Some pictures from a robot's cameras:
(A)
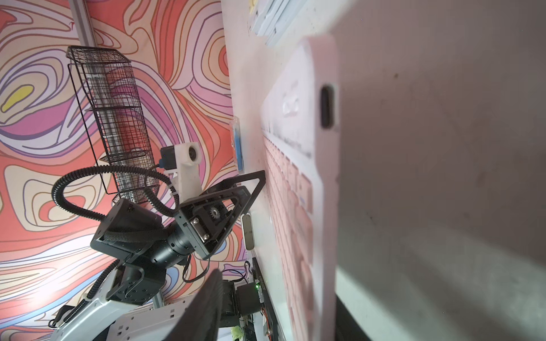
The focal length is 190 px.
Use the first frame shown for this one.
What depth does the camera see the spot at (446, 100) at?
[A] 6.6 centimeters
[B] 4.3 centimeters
A
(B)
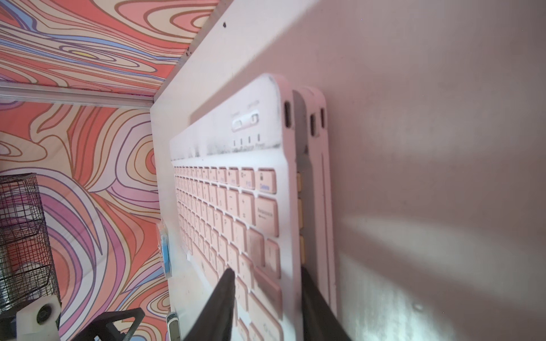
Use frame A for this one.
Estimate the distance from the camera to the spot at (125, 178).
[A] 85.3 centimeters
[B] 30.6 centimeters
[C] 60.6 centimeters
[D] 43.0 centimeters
C
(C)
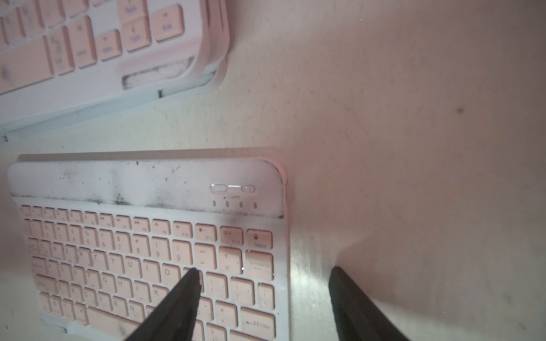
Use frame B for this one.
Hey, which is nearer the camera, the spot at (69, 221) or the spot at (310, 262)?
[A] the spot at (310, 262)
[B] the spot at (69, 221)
A
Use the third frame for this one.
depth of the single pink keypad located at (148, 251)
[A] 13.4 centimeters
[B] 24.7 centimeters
A
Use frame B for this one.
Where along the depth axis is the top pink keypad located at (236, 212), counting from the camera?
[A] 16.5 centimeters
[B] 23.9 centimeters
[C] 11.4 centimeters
C
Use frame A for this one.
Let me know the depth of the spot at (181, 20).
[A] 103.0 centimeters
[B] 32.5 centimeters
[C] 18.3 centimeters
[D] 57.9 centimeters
D
